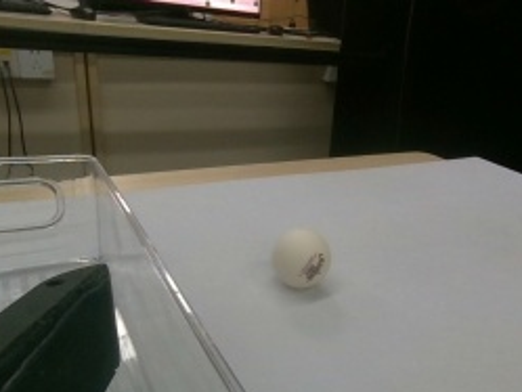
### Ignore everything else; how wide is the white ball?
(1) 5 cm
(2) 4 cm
(2) 4 cm

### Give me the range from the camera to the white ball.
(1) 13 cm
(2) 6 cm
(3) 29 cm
(3) 29 cm

